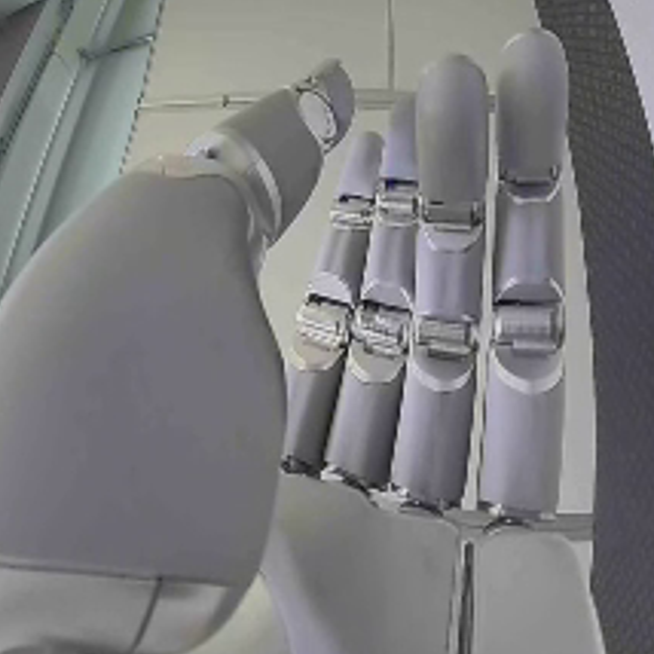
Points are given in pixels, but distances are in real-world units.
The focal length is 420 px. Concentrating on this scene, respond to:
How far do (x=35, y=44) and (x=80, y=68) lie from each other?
301mm

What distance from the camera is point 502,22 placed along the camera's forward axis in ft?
3.399

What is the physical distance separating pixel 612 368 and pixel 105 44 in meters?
2.125

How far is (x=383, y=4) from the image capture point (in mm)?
1131

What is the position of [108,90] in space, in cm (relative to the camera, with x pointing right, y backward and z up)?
(-94.2, -151.1, 81.8)

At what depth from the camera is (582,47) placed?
11.56 inches

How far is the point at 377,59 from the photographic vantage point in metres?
1.107

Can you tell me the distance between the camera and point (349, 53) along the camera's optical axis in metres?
1.130

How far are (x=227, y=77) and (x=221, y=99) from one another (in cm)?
7.1

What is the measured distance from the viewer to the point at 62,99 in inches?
60.76

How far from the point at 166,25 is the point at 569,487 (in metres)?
1.772

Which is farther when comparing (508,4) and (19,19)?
(19,19)

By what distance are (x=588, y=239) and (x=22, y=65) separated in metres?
1.938

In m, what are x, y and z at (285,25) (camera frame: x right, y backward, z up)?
(-0.113, -1.206, 0.784)

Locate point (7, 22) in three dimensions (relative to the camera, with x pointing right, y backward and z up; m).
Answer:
(-1.473, -1.326, 1.112)

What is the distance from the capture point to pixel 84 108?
1.534 meters

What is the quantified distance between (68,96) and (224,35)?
90.9 cm

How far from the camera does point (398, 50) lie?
3.599 feet

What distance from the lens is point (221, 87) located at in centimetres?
122.8
